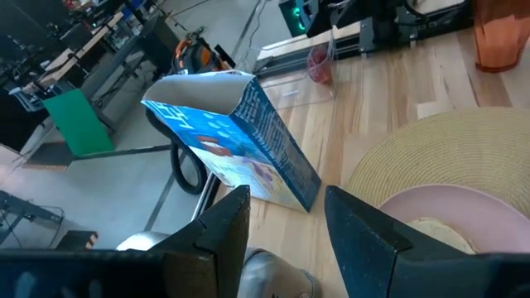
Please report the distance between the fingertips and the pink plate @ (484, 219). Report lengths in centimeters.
36.2 cm.
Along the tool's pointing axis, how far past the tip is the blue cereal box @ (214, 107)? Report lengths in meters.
0.230 m.
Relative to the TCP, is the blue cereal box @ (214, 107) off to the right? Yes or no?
No.
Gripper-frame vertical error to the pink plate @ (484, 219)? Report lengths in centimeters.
Down: 14.4 cm.
